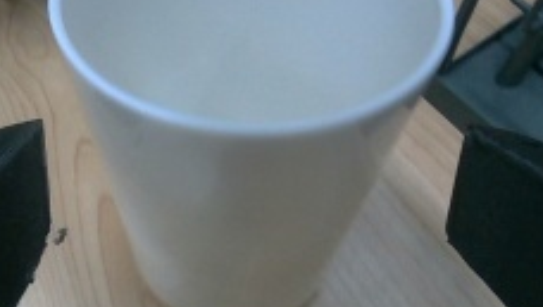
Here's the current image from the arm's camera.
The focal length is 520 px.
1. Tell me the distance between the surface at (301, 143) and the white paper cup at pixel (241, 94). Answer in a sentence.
Going straight from the surface at (301, 143) to the white paper cup at pixel (241, 94) covers 0.075 m.
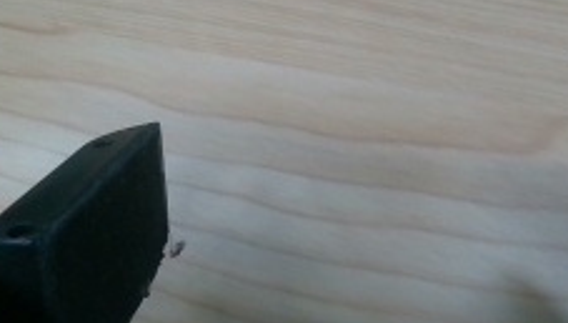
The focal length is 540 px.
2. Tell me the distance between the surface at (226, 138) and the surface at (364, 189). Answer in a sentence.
Going straight from the surface at (226, 138) to the surface at (364, 189) covers 0.035 m.
